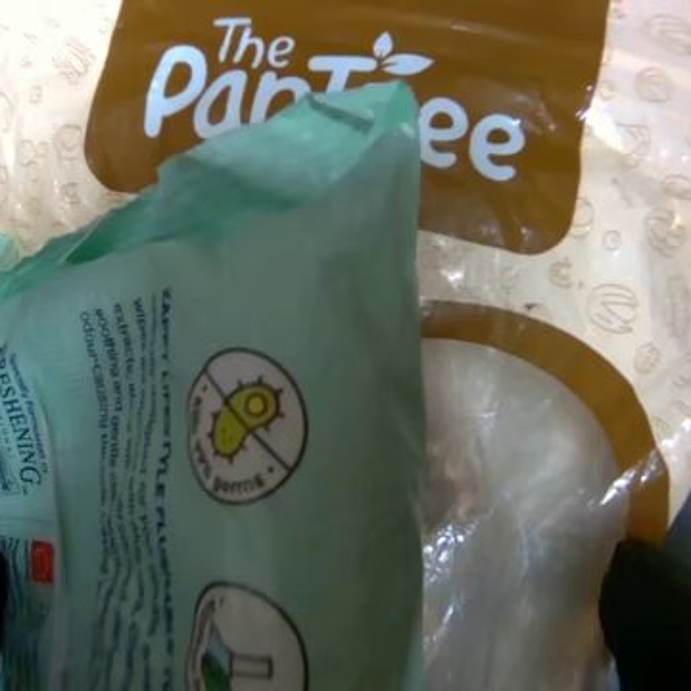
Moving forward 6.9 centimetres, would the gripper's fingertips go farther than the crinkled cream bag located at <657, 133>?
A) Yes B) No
A)
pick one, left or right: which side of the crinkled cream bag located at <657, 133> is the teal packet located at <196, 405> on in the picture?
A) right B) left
B)
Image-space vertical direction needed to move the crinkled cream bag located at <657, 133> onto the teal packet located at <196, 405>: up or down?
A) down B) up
A)
